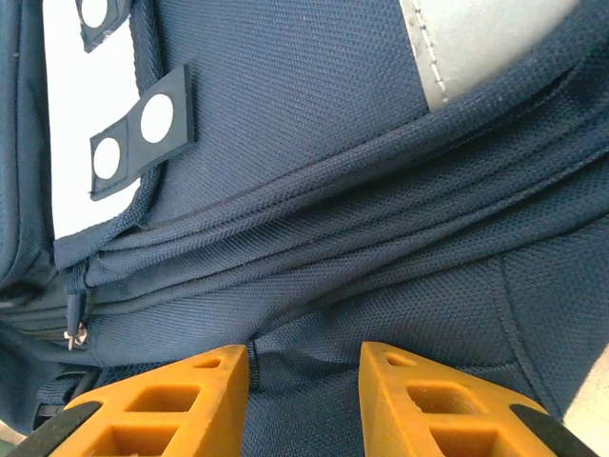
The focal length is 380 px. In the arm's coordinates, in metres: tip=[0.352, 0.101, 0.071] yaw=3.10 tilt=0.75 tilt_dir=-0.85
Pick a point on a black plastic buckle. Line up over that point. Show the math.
Black plastic buckle: at (91, 373)
Spot straight below the gripper: (313, 357)
Error right in the picture ~ -0.106 m
Error up in the picture ~ -0.023 m
Picture right, in the arm's axes = (cos(yaw), sin(yaw)) = (cos(3.10), sin(3.10)) = (-0.999, 0.042)
Picture up, in the arm's axes = (-sin(yaw), cos(yaw)) = (-0.042, -0.999)
Move = error right * picture right + error up * picture up = -0.106 * (-0.999, 0.042) + (-0.023) * (-0.042, -0.999) = (0.107, 0.019) m
Target = tip + move = (0.352, 0.101) + (0.107, 0.019) = (0.459, 0.120) m
Length of the move = sqrt(0.107**2 + 0.019**2) = 0.109 m
Lined up before the move (within 0.02 m)? 0.109 >= 0.02, so no
